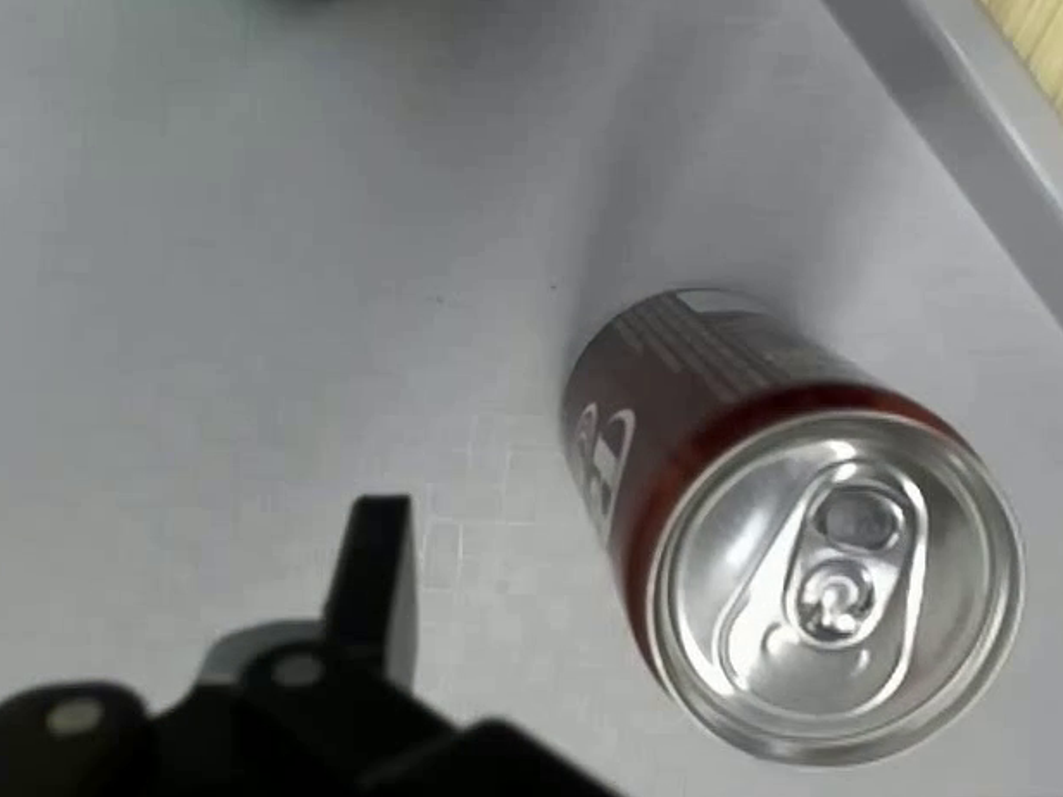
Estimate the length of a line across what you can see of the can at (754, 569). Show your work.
Physical size ~ 5.3 cm
Opposite edges: (675, 700), (869, 380)
Size in the image = sqrt((869 - 675)**2 + (700 - 380)**2) = 374 px
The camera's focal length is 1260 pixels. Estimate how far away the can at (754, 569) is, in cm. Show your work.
Distance = focal length * physical size / size in the image = 1260 * 5.3 / 374 = 17.9 cm
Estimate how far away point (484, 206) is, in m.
0.263
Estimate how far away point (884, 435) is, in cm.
17.4
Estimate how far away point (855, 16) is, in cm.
25.6
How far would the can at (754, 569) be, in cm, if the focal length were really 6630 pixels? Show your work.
Distance = focal length * physical size / size in the image = 6630 * 5.3 / 374 = 94.0 cm
